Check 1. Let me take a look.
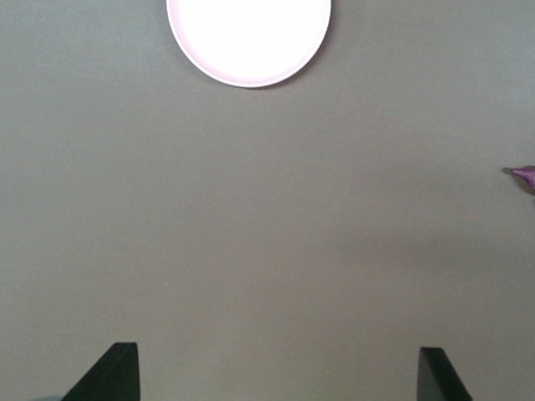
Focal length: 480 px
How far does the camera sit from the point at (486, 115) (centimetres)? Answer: Its depth is about 60.0 cm.
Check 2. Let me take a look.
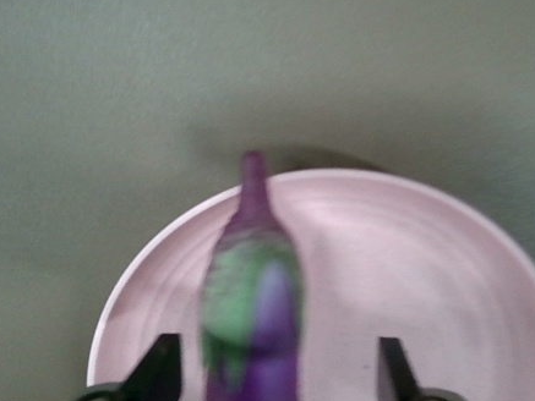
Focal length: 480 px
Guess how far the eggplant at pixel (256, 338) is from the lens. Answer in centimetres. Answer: The camera is 15.1 cm from the eggplant at pixel (256, 338).
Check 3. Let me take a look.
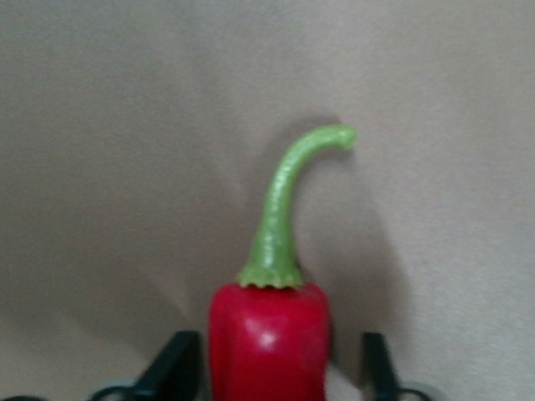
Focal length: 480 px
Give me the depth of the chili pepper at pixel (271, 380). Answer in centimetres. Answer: 12.4 cm or so.
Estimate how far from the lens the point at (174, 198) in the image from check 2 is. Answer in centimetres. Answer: That's 21.0 cm.
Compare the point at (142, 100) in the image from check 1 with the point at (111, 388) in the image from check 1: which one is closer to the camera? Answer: The point at (111, 388) in the image from check 1 is nearer the lens.
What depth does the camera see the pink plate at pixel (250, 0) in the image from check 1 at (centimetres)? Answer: Close to 58.5 cm.
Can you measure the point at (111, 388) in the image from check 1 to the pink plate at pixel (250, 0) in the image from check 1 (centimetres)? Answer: approx 54.1 cm
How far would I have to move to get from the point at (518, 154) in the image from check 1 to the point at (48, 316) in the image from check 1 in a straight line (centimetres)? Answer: The distance is about 70.1 cm.
